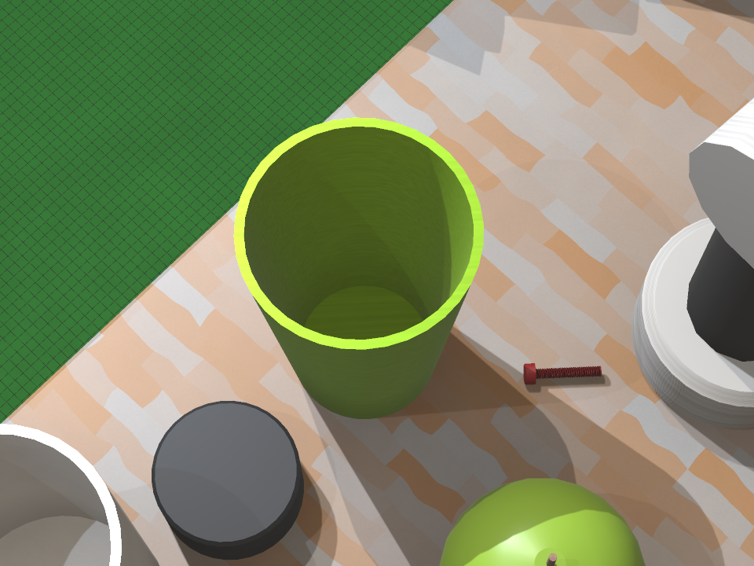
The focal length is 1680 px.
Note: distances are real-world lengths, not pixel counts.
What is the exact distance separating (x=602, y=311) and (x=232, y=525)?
0.16 m

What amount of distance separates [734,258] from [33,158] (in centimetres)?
106.9

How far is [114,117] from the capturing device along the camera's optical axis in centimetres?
150.1

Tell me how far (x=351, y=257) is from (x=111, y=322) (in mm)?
94

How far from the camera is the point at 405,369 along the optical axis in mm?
531

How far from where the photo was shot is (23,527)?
0.58 metres

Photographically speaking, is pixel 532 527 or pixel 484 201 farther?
pixel 484 201

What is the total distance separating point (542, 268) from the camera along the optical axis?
61.8cm

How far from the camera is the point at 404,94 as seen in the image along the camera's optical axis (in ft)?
2.11

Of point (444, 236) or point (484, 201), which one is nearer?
point (444, 236)

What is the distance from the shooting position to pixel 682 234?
0.59 meters

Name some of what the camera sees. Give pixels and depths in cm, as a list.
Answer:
- bolt (557, 373): 59.8 cm

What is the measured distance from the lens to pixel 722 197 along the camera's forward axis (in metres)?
0.46

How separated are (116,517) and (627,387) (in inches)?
8.25

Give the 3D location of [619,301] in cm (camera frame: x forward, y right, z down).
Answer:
(61.3, 8.8, 0.7)

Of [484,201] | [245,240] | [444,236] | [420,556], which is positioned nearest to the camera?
[245,240]

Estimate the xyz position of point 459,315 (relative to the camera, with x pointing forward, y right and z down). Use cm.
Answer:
(61.2, 3.0, 1.2)

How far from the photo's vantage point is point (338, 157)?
528mm
